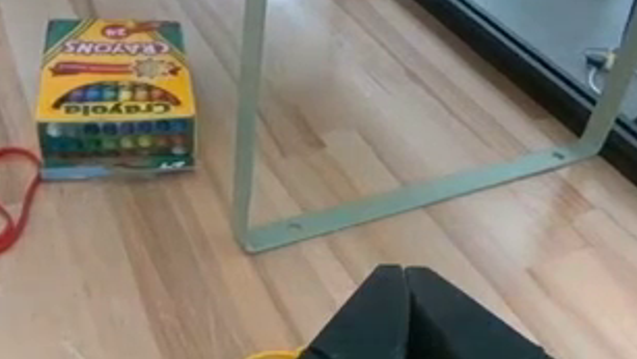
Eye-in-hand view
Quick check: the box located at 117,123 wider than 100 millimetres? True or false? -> False
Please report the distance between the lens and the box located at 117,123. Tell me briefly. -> Close to 316 millimetres.
